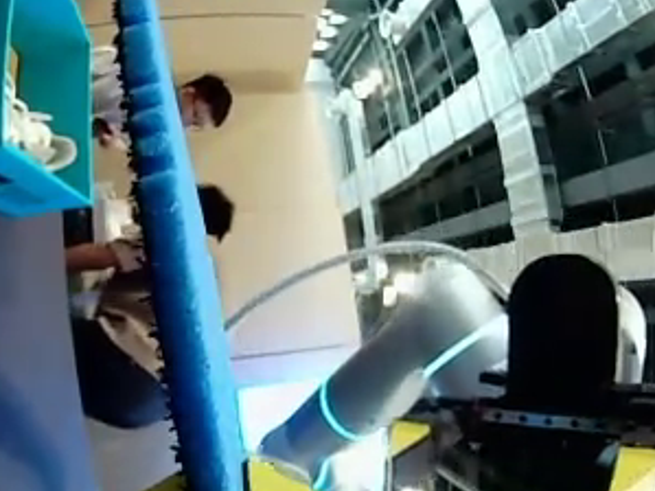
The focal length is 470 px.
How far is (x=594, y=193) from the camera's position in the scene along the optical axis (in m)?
4.317

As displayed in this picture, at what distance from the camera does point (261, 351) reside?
2297 mm

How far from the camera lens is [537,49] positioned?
4.140m

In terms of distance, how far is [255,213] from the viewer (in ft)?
8.247

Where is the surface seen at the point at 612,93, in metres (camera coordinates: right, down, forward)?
(3.016, -1.581, 3.961)

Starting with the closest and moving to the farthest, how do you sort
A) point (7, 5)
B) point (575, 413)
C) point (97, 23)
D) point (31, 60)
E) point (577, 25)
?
1. point (575, 413)
2. point (7, 5)
3. point (31, 60)
4. point (97, 23)
5. point (577, 25)

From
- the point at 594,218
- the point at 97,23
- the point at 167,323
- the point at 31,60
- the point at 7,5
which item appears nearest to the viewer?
the point at 167,323

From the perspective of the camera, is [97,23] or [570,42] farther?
[570,42]

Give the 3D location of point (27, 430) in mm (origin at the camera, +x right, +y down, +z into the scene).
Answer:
(-456, 288, 566)

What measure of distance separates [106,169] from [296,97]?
1.320m

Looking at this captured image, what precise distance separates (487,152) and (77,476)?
579.7 centimetres

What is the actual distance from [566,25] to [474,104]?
5.274ft

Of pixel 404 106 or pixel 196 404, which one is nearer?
pixel 196 404

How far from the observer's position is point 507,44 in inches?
177.29

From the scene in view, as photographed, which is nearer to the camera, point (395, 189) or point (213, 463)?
point (213, 463)

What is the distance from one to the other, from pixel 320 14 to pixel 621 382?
105.43 inches

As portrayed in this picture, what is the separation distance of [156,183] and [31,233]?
0.799 metres

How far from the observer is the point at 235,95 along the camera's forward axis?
9.228 ft

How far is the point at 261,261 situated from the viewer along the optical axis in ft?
8.002

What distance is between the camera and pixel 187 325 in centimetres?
6.4

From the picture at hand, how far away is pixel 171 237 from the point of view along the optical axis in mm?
64

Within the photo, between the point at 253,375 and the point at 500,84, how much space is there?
418.1 cm

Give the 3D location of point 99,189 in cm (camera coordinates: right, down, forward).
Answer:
(-89.1, -23.6, 167.0)
